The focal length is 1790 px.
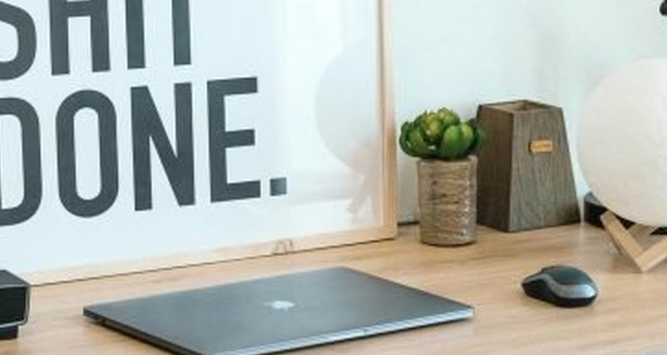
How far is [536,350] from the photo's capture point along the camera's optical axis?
1.89 m

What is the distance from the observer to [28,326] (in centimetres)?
198

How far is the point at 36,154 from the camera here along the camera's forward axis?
213 centimetres

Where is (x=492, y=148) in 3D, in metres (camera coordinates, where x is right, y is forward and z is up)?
(0.22, 2.44, 0.04)

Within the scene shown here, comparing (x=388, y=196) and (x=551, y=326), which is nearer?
(x=551, y=326)

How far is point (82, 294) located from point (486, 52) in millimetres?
720

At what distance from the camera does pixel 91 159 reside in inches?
85.4

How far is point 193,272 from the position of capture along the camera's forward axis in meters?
2.22

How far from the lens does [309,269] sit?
2.23 m

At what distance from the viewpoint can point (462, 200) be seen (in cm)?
232

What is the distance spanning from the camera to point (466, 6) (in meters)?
2.48

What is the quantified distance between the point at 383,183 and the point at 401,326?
1.50 ft

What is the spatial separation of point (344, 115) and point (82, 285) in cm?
43

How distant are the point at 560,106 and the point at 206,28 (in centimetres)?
60

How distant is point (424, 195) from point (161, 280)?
1.26 feet

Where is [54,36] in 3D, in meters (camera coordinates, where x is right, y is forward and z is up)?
(-0.33, 2.13, 0.17)

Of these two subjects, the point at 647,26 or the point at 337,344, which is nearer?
the point at 337,344

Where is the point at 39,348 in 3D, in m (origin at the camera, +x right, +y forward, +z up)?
(-0.31, 1.90, -0.18)

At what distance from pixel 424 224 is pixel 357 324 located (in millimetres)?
438

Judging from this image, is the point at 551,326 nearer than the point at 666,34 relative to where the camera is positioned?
Yes

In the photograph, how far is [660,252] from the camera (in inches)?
87.5
